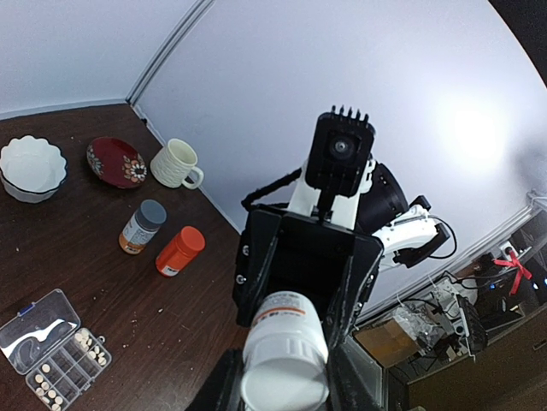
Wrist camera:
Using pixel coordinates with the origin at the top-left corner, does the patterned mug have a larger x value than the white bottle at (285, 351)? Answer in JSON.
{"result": "no"}

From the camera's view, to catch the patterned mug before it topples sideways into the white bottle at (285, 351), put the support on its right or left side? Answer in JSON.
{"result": "right"}

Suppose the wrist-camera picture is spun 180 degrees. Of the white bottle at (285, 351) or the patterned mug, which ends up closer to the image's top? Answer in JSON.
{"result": "the white bottle"}

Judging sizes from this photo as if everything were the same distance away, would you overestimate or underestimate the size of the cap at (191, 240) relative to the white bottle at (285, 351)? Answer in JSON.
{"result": "underestimate"}

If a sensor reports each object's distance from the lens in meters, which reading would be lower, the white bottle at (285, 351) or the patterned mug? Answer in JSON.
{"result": "the white bottle"}

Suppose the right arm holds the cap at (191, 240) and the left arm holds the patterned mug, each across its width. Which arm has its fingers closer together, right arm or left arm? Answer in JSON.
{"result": "right arm"}

